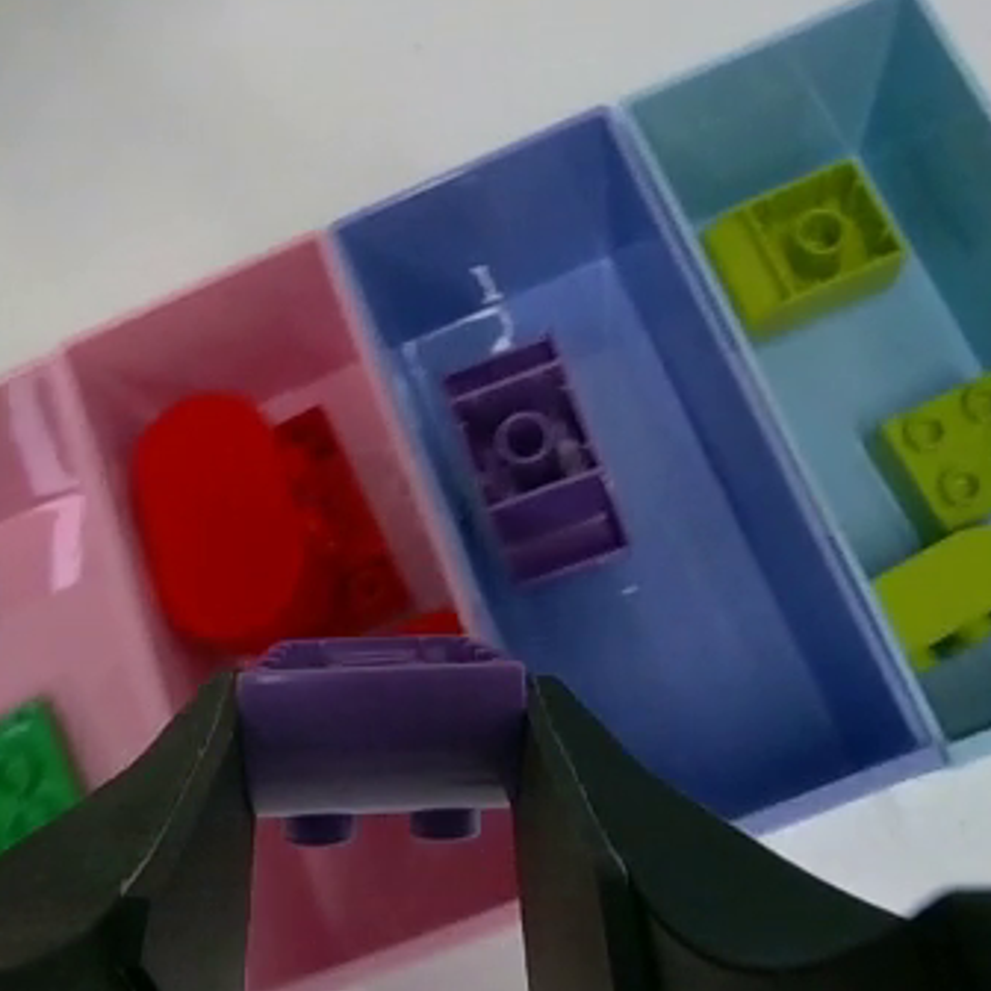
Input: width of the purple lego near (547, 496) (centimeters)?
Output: That'd be about 2.9 centimeters.
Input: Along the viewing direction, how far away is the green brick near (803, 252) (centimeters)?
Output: Its depth is about 30.5 centimeters.
